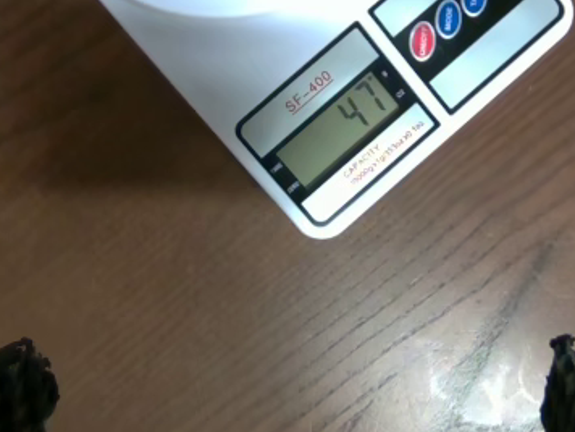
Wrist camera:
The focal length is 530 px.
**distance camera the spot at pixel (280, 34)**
roughly 20.9 centimeters

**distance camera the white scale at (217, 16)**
roughly 20.1 centimeters

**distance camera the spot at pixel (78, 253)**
roughly 23.6 centimeters

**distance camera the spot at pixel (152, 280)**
roughly 23.6 centimeters

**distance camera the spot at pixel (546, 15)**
roughly 21.5 centimeters

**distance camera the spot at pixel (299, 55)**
roughly 21.0 centimeters

